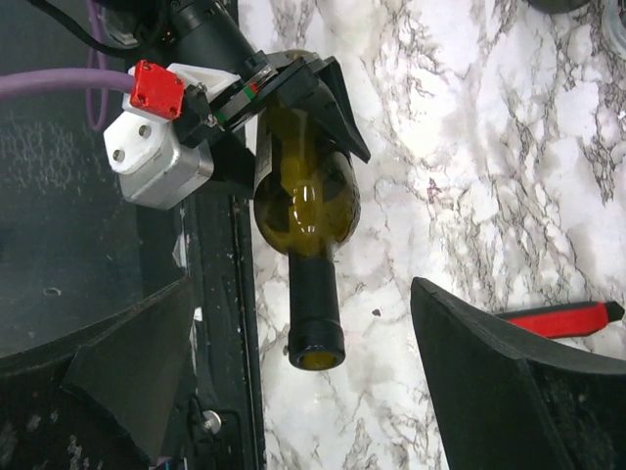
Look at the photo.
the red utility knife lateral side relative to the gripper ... right
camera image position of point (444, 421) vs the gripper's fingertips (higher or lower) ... lower
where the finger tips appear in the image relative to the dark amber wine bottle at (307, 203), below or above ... below
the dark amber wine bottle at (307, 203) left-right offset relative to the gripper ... right: 1 millimeter
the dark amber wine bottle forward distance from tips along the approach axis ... 87 millimeters
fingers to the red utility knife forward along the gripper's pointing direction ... 97 millimeters
